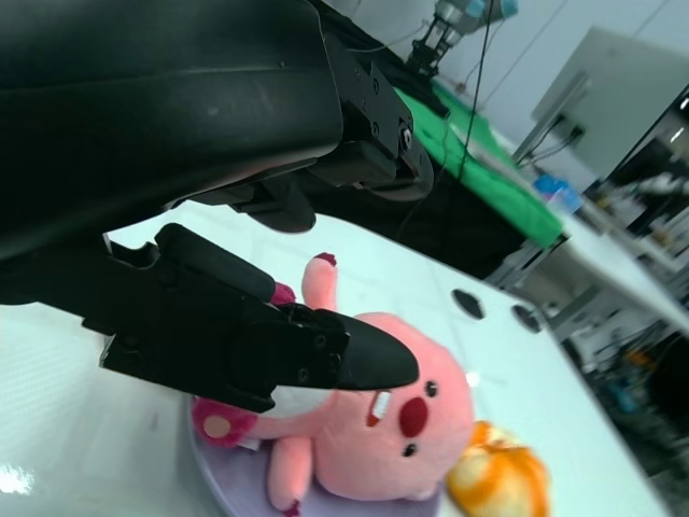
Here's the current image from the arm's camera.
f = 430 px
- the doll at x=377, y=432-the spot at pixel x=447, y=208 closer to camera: The doll at x=377, y=432
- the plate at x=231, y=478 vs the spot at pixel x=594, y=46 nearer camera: The plate at x=231, y=478
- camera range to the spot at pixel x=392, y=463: 0.245 m
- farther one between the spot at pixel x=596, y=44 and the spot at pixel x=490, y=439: The spot at pixel x=596, y=44
